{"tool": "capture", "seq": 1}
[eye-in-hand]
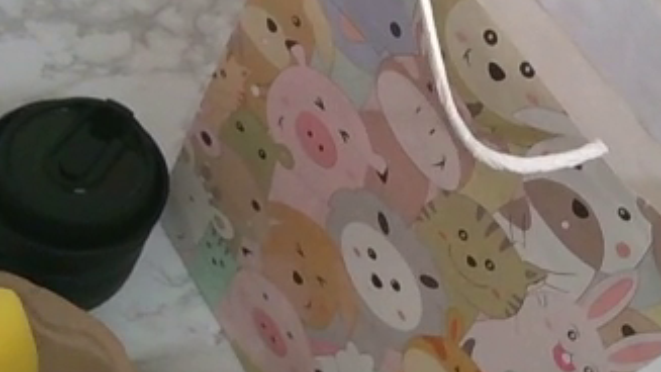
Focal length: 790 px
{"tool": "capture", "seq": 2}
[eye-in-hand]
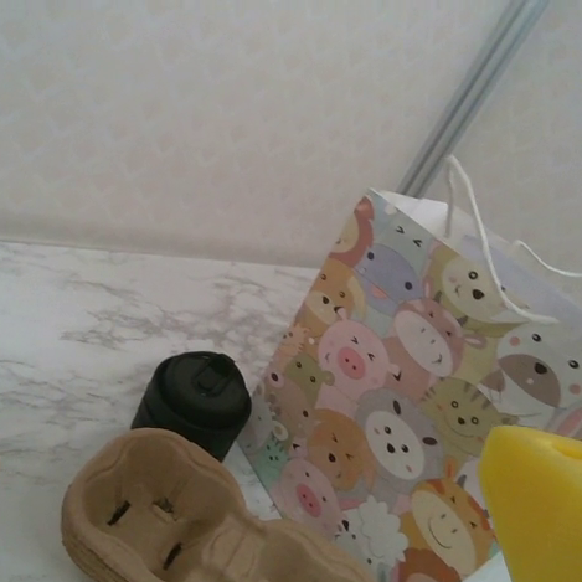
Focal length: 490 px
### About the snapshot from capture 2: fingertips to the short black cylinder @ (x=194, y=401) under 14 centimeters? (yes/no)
No.

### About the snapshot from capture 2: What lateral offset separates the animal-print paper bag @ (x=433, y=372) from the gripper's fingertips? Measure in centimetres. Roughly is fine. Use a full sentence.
In the left-right direction, the animal-print paper bag @ (x=433, y=372) is displaced from the claw by 12 centimeters right.

